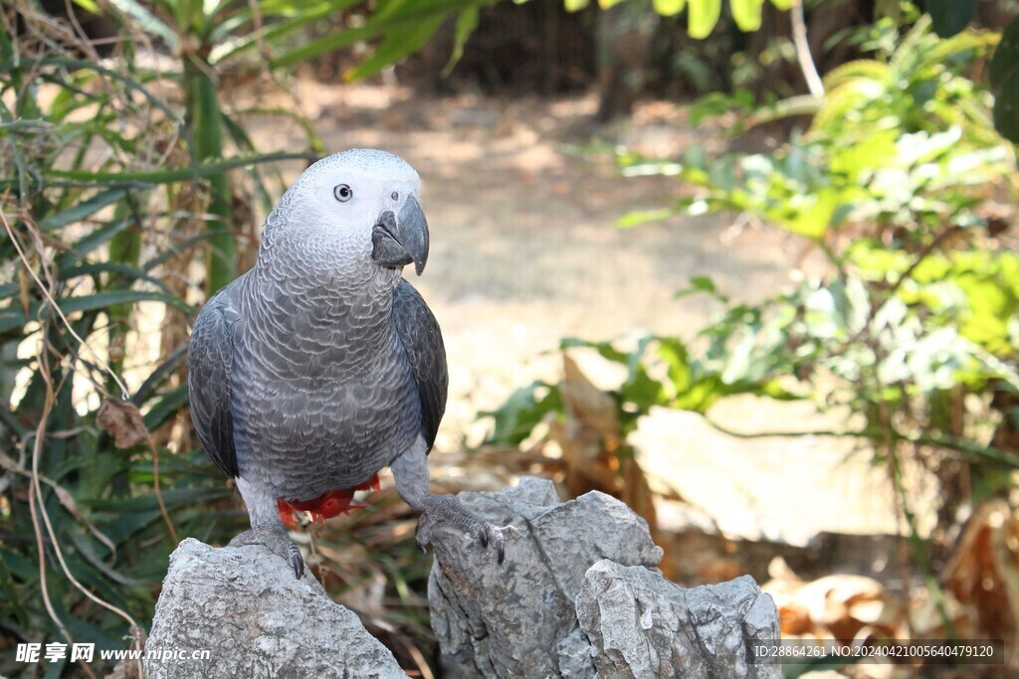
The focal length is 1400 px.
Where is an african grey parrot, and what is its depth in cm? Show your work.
Pixel: (328, 354)
Edges: (301, 575), (346, 153)
Apparent size = √((346 - 301)² + (575 - 153)²) = 424 px
Real size ≈ 23.5 cm
Distance from the camera = focal length × real size / apparent size = 1400 × 23.5 / 424 = 77.6 cm
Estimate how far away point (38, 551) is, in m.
0.89
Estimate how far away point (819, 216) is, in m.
1.02
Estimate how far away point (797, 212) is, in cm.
103.5
